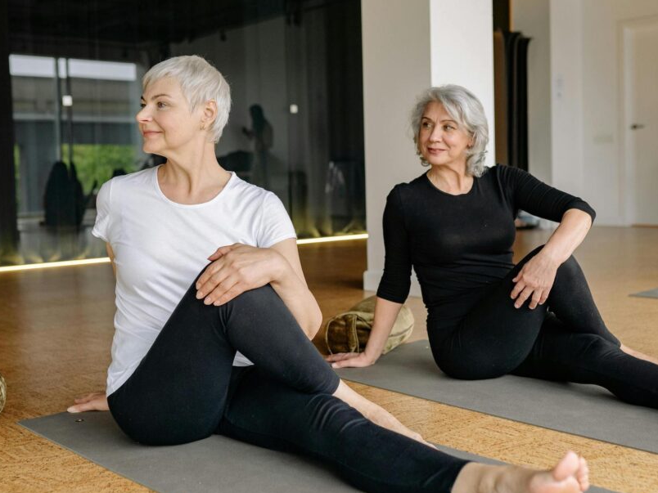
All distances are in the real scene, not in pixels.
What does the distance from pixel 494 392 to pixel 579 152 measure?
7.38 m

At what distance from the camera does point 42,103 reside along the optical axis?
668 centimetres

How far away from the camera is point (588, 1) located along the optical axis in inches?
353

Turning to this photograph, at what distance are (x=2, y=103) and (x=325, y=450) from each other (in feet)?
18.7

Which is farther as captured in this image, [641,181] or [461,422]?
[641,181]

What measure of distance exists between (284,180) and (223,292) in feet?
21.9

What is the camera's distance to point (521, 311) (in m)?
2.11

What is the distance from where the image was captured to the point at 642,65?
8.61 meters

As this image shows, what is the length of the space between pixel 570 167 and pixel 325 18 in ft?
10.2

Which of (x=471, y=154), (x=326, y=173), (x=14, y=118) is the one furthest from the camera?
(x=326, y=173)

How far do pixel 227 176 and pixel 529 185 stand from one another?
3.00ft

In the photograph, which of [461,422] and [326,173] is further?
[326,173]

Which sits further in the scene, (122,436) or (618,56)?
(618,56)

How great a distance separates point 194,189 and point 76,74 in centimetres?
549

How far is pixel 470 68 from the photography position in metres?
4.40

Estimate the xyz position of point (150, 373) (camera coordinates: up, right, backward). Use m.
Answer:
(-0.25, -0.35, -1.64)

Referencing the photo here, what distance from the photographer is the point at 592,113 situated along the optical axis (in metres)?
9.04

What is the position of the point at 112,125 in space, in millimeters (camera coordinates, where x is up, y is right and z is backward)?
(1004, -1793, -7032)

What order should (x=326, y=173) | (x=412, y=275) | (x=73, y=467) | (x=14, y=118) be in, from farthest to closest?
(x=326, y=173)
(x=14, y=118)
(x=412, y=275)
(x=73, y=467)

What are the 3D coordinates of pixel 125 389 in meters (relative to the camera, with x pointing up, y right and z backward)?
(-0.29, -0.41, -1.72)

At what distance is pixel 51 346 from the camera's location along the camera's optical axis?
129 inches

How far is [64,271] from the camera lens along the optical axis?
20.5 feet

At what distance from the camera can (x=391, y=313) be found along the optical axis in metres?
2.46
